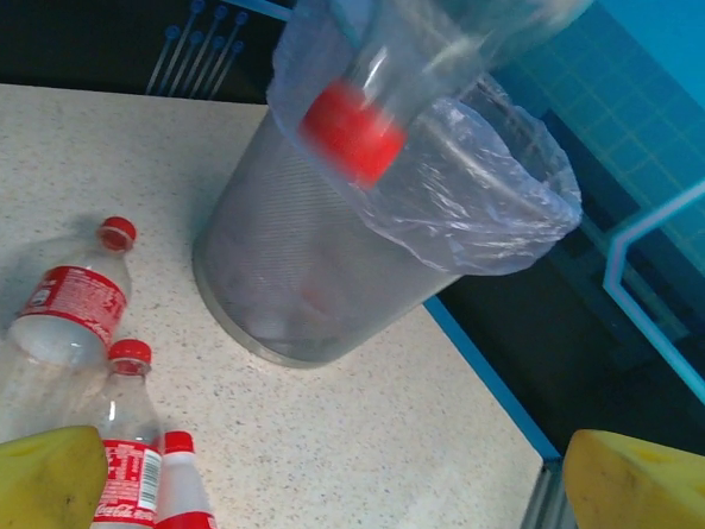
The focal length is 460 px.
After turning the picture upside down, would the red label seen at 80,296 end up nearer the bottom edge than the red-labelled Coke bottle seen at 121,413?

yes

Which edge of the photo, left or right, is the red label seen at 80,296 farther from?

right

If the camera pans left, will the red-labelled Coke bottle seen at 121,413 drift toward the middle of the frame?

yes

If you stood in front of the camera looking at it, would the red label seen at 80,296 be on your left?

no

